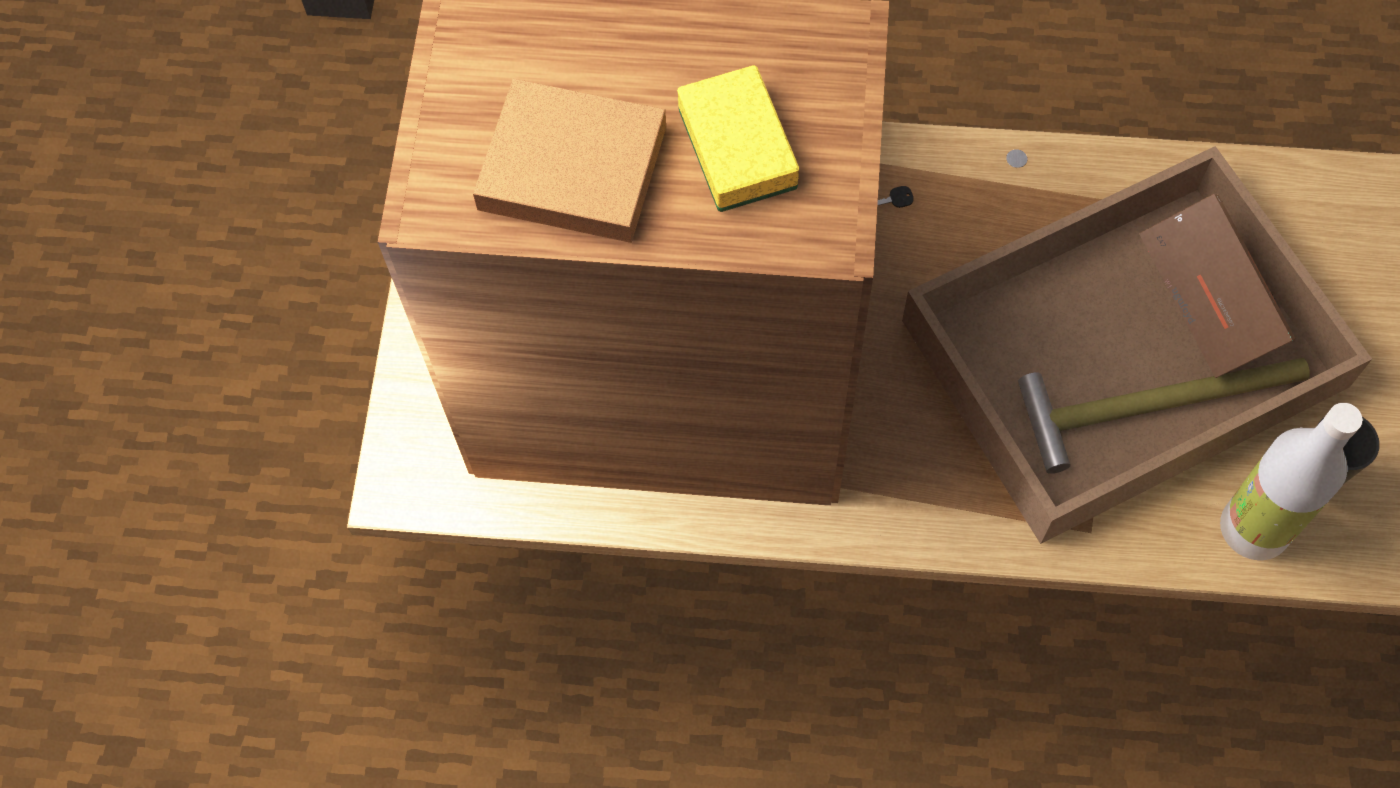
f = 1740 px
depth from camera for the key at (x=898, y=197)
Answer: 2.04 m
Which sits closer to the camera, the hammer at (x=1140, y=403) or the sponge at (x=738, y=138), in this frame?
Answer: the sponge
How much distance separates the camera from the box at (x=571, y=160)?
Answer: 1.42 m
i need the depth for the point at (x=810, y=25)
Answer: 1.50 m
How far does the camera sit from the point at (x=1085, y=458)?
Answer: 1.90 m
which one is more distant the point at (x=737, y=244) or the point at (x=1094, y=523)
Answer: the point at (x=1094, y=523)
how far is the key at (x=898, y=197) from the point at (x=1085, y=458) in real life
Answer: 0.38 m
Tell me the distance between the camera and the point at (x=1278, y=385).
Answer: 1.92 m
